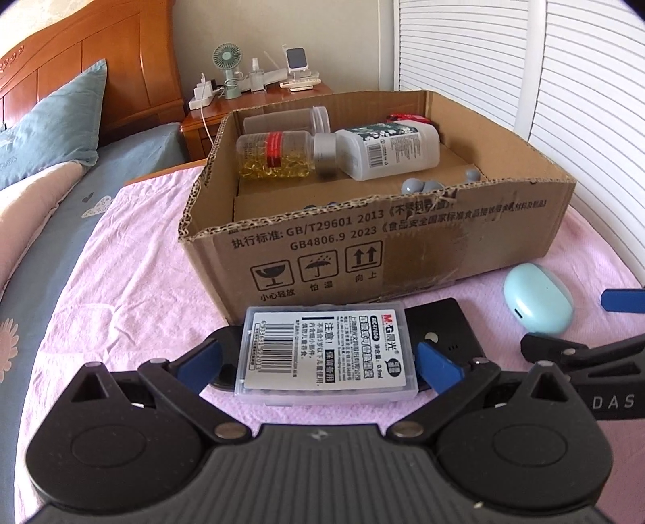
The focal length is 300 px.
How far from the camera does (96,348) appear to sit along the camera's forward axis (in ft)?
0.58

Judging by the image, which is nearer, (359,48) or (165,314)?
(165,314)

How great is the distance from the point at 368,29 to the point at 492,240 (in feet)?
4.05

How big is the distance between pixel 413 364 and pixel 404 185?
0.387ft

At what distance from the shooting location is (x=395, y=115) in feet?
1.06

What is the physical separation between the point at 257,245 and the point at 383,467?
0.11 metres

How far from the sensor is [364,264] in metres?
0.16

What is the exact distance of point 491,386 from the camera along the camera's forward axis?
7.8cm

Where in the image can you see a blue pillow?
(53,133)

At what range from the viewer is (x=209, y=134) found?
2.454ft

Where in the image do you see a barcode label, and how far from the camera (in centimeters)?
(329, 355), 14.2 centimeters

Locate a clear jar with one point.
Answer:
[286, 119]

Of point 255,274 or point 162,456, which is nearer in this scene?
point 162,456

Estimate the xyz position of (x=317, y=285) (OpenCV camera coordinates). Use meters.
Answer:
(-0.001, 0.008, 0.166)

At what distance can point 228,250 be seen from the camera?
0.447 feet

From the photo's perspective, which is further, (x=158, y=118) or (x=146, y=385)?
(x=158, y=118)

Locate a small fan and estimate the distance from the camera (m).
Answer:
(228, 71), 0.834 m

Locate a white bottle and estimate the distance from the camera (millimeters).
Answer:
(391, 151), 237 millimeters

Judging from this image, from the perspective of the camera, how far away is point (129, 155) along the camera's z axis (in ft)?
2.23

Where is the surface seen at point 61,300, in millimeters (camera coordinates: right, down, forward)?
(-253, 29, 214)

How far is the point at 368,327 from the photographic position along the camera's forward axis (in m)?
0.15

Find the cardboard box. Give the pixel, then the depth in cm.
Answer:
[403, 250], 15.9 cm

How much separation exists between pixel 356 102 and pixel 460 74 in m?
0.62
